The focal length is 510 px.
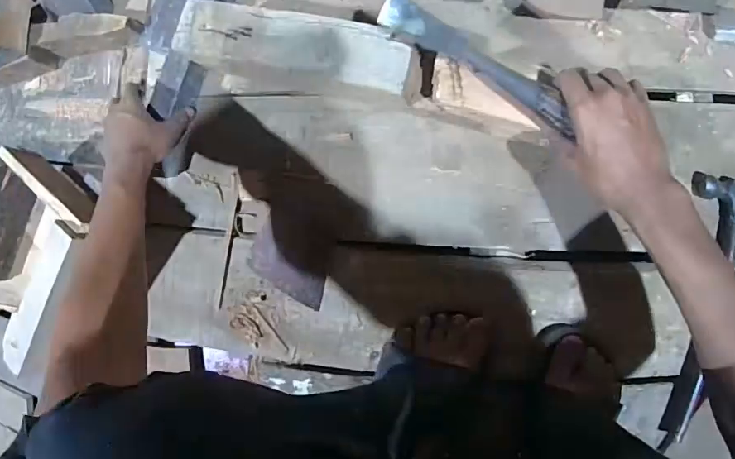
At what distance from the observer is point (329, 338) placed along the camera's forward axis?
24.16 inches

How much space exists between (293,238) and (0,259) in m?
0.496

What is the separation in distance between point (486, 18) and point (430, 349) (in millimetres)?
395

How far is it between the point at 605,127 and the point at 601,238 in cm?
21.2

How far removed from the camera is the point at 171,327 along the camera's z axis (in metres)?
0.650

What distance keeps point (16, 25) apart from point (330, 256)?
61.0 centimetres

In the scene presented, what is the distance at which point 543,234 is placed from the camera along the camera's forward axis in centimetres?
56.8

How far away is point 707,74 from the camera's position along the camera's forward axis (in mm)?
511

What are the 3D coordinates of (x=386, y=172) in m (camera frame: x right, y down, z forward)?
(0.022, -0.067, 0.602)

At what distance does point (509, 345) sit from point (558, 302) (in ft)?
0.247

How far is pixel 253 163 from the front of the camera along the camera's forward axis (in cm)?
64.0

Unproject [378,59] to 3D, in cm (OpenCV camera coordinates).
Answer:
(1.3, -17.1, 49.8)

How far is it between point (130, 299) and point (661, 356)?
57.9cm

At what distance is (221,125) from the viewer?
2.124 ft

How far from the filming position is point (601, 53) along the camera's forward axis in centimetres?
54.2

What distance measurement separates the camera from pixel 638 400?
53.5cm

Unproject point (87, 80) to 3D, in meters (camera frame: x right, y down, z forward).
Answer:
(-0.447, -0.232, 0.701)

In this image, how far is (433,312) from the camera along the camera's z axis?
1.889 ft
